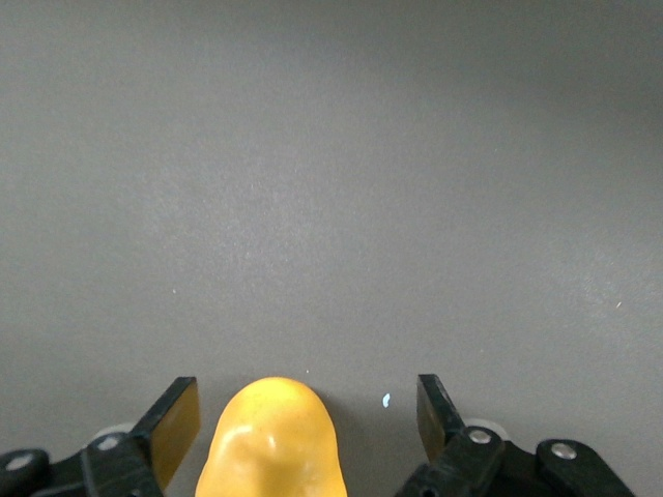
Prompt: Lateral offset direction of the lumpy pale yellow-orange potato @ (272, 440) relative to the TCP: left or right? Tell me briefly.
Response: Left, judging by the image.

